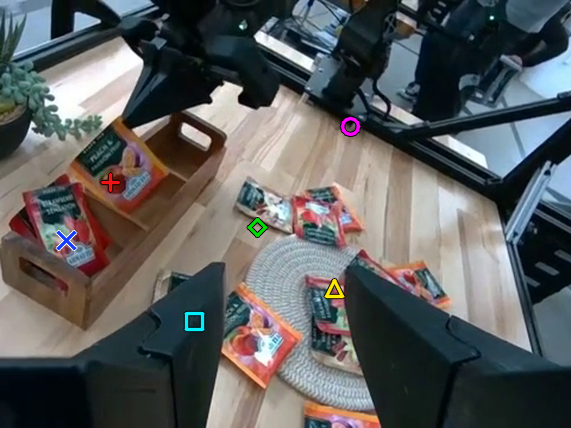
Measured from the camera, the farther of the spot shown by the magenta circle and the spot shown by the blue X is the spot shown by the magenta circle.
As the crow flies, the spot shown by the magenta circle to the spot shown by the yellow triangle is 396 millimeters.
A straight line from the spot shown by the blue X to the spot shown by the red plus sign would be 72 millimeters long.
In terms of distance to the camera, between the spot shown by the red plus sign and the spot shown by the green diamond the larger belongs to the spot shown by the green diamond.
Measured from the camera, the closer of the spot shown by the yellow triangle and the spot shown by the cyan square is the spot shown by the cyan square.
